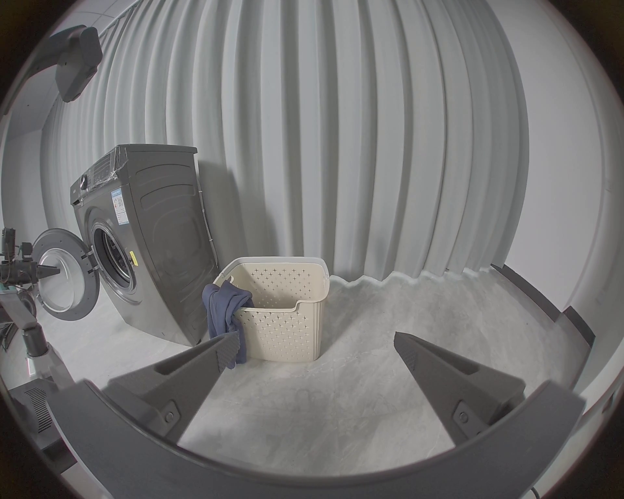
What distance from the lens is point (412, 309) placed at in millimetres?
824

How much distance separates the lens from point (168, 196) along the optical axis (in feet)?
1.628

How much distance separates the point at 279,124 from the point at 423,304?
1.222 meters

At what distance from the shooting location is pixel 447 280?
1.027 metres

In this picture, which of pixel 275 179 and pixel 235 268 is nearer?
pixel 235 268

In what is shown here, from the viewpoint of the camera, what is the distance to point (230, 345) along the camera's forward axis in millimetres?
90

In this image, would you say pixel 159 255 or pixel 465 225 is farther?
pixel 465 225

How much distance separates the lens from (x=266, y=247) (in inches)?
39.94

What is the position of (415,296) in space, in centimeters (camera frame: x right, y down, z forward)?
(63.8, 29.0, 91.9)

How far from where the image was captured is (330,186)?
2.712 feet

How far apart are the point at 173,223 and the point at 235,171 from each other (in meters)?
0.410

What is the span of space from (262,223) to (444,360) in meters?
0.978

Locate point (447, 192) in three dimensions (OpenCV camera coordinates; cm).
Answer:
(79.7, -33.5, 79.9)

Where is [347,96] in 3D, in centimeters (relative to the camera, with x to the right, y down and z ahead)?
(17.2, -73.6, 63.0)

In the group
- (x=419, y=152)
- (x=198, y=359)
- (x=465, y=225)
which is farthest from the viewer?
(x=465, y=225)

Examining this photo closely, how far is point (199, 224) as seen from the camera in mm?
697

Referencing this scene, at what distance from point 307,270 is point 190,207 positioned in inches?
22.91

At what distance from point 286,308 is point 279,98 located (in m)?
0.994

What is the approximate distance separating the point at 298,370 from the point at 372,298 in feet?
1.893

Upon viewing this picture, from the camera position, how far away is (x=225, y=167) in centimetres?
82.0

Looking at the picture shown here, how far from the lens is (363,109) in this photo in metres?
0.635

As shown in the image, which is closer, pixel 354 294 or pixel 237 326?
pixel 237 326

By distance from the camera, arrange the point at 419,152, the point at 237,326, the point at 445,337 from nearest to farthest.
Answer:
the point at 237,326 → the point at 445,337 → the point at 419,152
